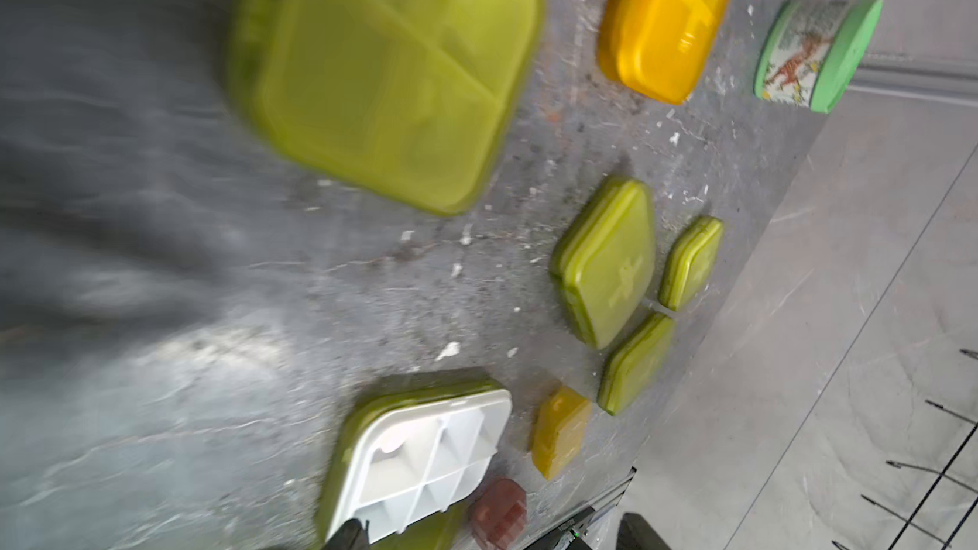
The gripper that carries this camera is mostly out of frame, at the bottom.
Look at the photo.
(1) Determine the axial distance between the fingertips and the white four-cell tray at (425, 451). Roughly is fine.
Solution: Something like 0.06 meters.
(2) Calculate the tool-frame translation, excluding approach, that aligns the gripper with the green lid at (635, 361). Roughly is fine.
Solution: It's 0.12 meters right and 0.09 meters down in the gripper's frame.
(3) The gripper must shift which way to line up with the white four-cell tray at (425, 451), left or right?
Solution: Left, judging by the image.
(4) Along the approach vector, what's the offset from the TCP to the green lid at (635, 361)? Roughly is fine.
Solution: I'd say 0.23 meters.
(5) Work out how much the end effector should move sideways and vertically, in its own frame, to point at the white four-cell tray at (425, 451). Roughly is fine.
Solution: Go 0.03 meters left and 0.03 meters down.
